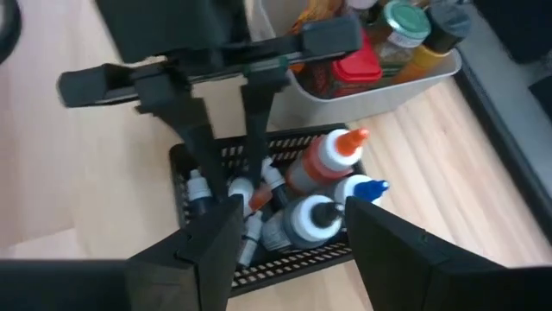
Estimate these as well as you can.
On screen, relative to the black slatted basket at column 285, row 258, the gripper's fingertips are higher.
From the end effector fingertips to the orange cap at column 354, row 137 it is 8 cm.
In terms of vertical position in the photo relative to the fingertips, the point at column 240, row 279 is further down.
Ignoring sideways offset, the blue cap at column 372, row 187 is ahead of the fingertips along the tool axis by 6 cm.
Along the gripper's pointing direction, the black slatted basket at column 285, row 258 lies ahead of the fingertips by 9 cm.
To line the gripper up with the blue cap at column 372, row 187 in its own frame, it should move 5 cm to the right and 2 cm down.
